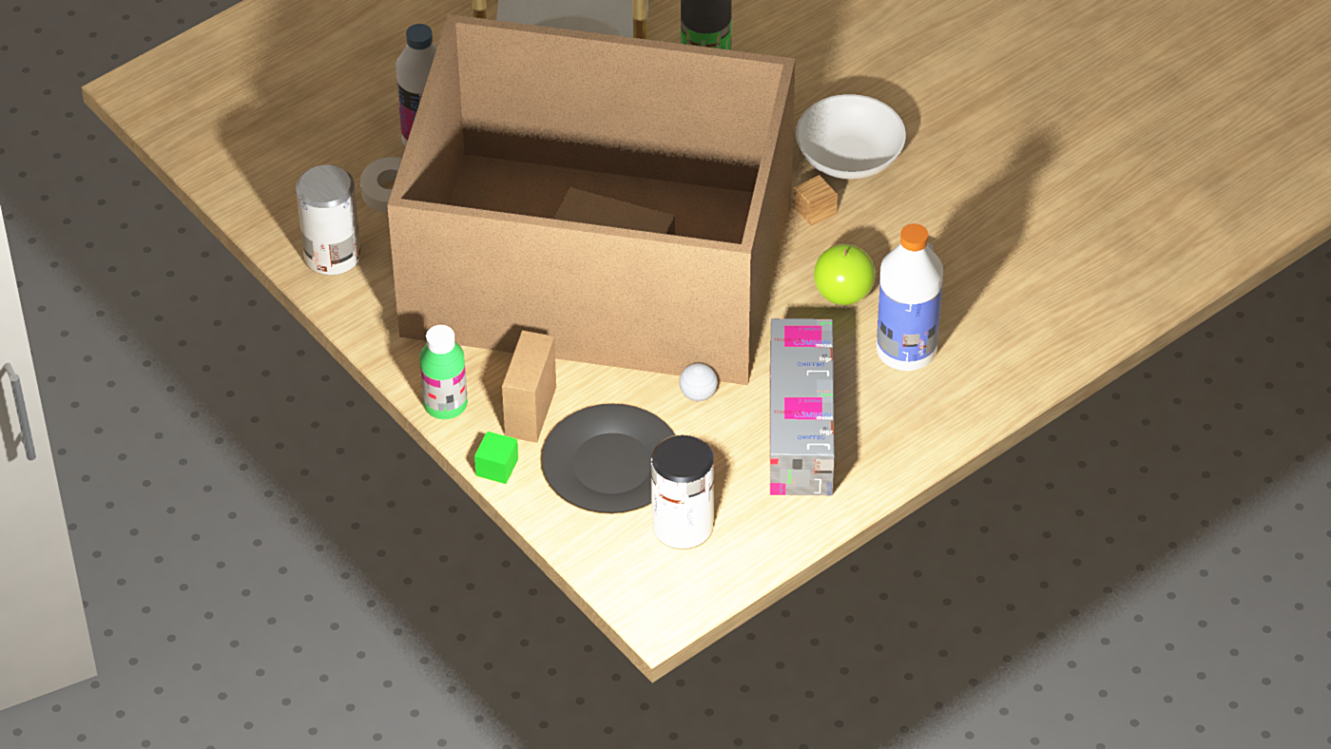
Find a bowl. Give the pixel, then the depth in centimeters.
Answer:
(850, 136), 444.3 centimeters

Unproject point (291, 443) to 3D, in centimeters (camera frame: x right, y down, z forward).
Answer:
(-49.9, 9.2, 501.3)

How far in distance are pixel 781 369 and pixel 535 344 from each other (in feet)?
0.89

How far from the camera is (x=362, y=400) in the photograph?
16.601 ft

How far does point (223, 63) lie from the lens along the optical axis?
4533mm

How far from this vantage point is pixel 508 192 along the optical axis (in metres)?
4.39

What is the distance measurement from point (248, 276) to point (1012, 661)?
121.4cm

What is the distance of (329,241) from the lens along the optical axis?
4263mm

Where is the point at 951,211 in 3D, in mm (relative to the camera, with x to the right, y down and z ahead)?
(332, -190, 4371)

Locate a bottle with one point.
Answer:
(443, 374)

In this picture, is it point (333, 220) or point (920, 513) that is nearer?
point (333, 220)

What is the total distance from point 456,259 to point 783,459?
425 millimetres

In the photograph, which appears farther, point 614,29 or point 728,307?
point 614,29

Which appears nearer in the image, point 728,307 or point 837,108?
point 728,307

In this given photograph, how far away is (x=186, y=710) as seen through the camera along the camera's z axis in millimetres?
4734

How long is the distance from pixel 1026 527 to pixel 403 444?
834 mm

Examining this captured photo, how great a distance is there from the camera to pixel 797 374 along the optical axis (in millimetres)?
4118

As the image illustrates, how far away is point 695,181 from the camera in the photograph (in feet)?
14.40

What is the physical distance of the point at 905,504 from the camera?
409.8cm
